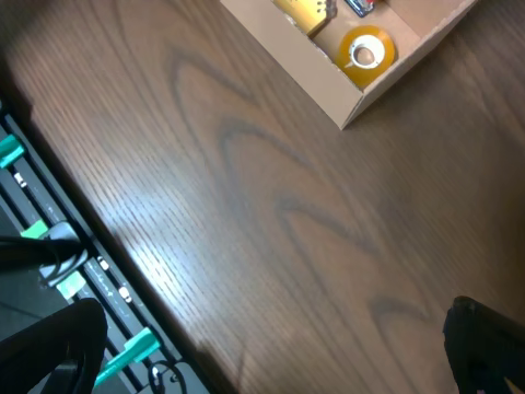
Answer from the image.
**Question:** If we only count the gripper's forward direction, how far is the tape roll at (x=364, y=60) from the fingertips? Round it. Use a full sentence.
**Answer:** To be level with the tape roll at (x=364, y=60), the gripper must still advance 0.32 metres.

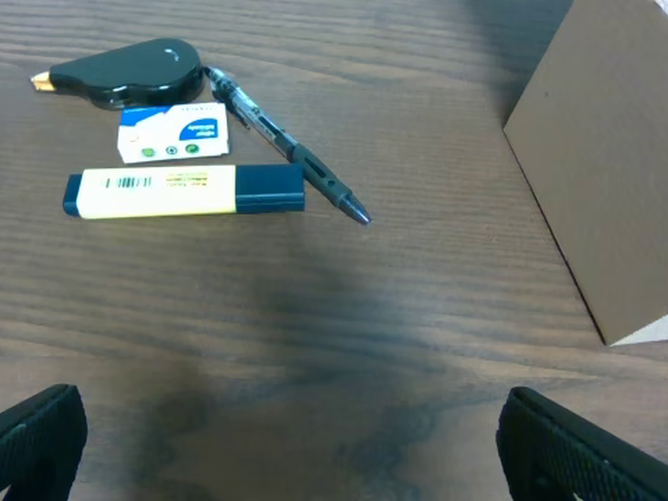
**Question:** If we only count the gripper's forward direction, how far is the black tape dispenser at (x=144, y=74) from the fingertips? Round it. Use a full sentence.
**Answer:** To be level with the black tape dispenser at (x=144, y=74), the gripper must still advance 0.20 metres.

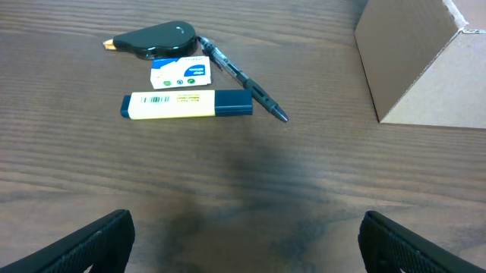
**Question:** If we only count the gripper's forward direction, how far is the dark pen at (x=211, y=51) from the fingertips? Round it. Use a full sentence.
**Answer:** To be level with the dark pen at (x=211, y=51), the gripper must still advance 0.20 metres.

